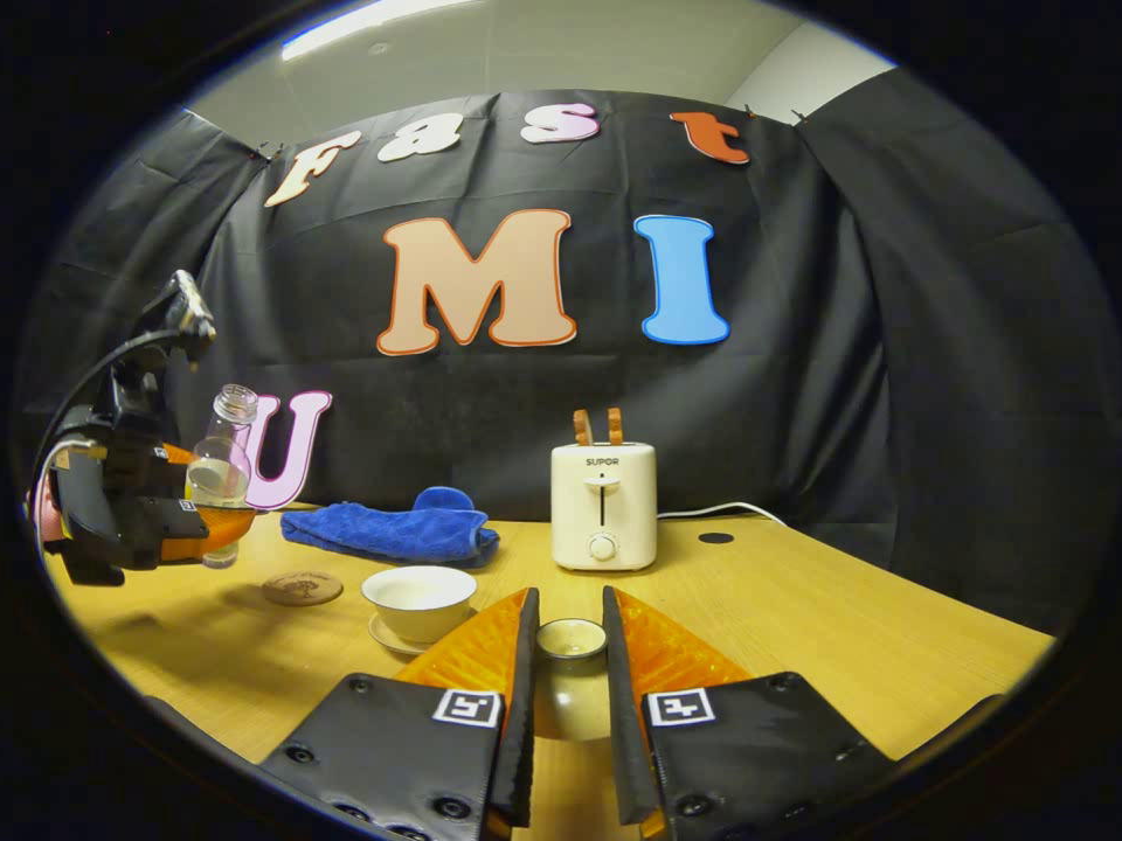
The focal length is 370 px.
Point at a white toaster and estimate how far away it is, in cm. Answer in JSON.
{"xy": [604, 505], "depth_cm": 41.1}
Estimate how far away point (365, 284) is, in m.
0.652
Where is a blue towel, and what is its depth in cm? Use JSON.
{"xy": [388, 530], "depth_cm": 46.3}
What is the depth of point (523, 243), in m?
0.646
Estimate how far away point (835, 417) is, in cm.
56.6
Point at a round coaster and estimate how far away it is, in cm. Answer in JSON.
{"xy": [302, 588], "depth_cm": 29.2}
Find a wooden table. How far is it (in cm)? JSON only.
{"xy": [854, 643], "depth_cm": 17.6}
